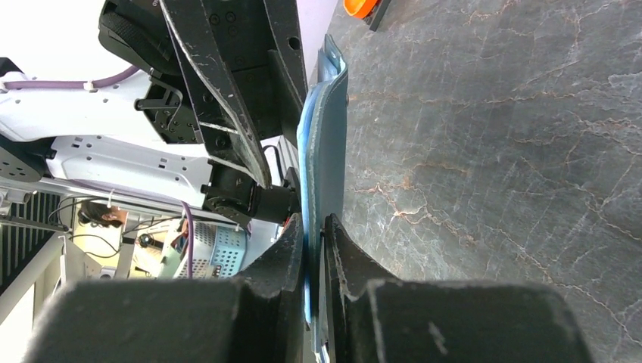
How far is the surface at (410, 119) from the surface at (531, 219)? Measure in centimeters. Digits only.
15.1
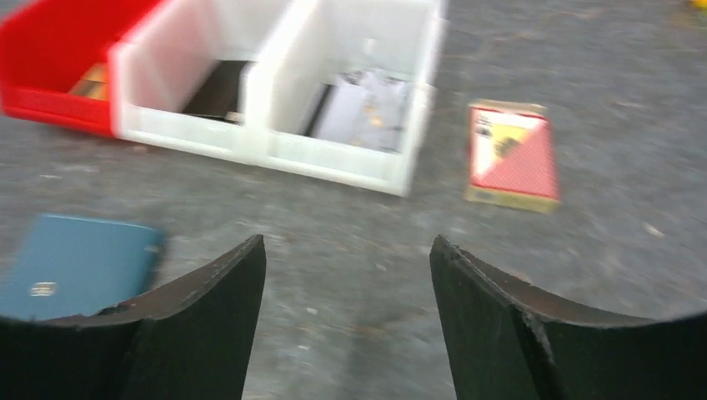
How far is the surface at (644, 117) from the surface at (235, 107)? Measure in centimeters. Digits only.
39.5
